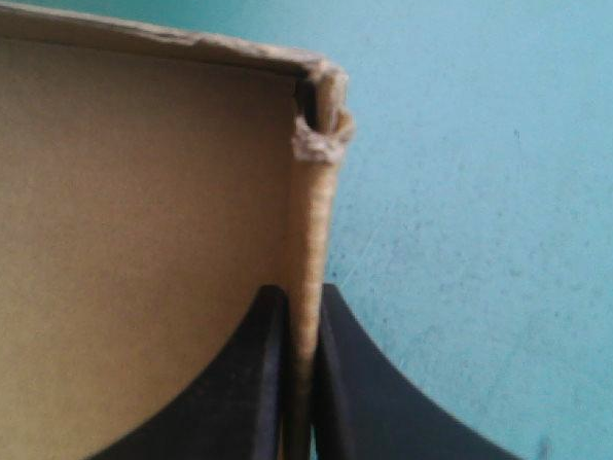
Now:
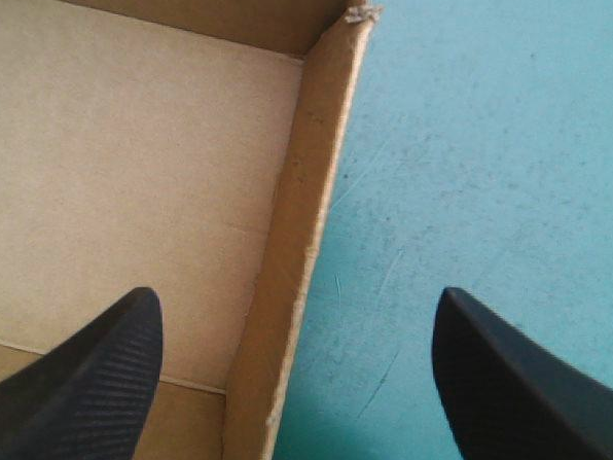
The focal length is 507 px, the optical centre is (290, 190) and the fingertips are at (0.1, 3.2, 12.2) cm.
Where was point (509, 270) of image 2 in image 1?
[525, 372]
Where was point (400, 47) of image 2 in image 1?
[379, 133]
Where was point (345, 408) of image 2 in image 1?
out of view
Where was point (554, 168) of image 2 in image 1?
[557, 250]
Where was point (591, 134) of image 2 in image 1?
[590, 210]
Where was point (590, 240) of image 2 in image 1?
[609, 329]
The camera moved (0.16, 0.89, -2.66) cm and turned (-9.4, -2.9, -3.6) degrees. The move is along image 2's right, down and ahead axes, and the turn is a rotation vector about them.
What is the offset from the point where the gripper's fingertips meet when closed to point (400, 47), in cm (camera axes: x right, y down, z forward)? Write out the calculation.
Match in image 1: (379, 133)
Lens distortion: small, but the parallax is too slight for a reliable depth
Depth ≈ 26.9 cm
Right of the camera = (x − centre x) × depth ÷ focal length = (400 − 290) × 26.9 ÷ 507 = 5.8 cm
Down from the camera = (y − centre y) × depth ÷ focal length = (47 − 190) × 26.9 ÷ 507 = -7.6 cm
Offset = (right, down, depth) − fingertips = (5.8, -7.6, 26.9) − (0.1, 3.2, 12.2) = (5.7, -10.8, 14.7) cm
Between the fingers? no
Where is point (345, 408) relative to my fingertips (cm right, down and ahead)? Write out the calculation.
Match in image 1: out of view, so can't triangulate
Depth ≈ 26.2 cm
Right of the camera = (x − centre x) × depth ÷ focal length = (345 − 290) × 26.2 ÷ 507 = 2.8 cm
Down from the camera = (y − centre y) × depth ÷ focal length = (408 − 190) × 26.2 ÷ 507 = 11.3 cm
Offset = (right, down, depth) − fingertips = (2.8, 11.3, 26.2) − (0.1, 3.2, 12.2) = (2.7, 8.1, 14.0) cm
Between the fingers? no
